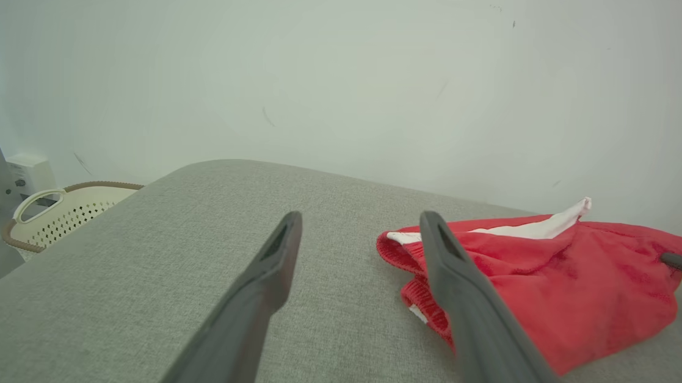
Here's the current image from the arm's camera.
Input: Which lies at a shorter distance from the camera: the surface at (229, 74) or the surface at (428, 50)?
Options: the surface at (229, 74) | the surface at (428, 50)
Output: the surface at (428, 50)
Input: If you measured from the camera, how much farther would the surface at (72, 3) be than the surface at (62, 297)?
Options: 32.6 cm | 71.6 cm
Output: 32.6 cm
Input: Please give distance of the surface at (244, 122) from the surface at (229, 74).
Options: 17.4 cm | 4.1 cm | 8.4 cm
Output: 8.4 cm
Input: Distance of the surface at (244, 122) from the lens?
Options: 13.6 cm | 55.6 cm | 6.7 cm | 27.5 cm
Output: 55.6 cm
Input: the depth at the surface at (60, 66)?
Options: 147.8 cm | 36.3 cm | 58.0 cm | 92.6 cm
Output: 58.0 cm
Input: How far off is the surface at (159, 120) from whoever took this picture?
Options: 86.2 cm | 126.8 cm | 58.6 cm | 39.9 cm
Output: 58.6 cm
